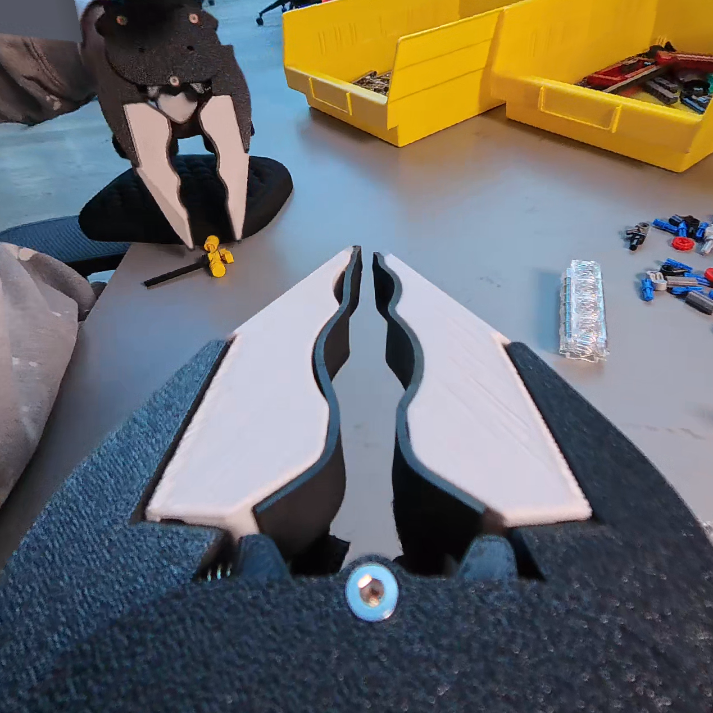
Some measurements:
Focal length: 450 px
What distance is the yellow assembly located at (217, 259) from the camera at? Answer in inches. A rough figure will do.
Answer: 13
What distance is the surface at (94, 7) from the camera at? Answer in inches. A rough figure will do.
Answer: 11
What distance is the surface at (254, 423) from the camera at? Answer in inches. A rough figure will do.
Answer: 3
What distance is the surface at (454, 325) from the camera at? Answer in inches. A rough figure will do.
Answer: 4
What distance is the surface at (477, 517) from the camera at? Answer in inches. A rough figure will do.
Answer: 3
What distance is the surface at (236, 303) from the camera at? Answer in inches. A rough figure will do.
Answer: 12
